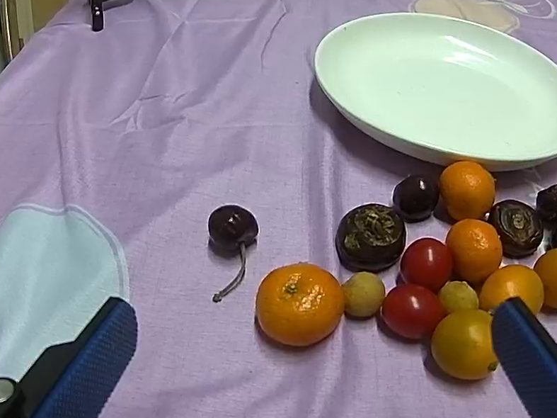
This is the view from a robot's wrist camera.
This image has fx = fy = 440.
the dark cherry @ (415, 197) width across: 30 mm
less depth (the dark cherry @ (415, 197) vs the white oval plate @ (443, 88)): the dark cherry
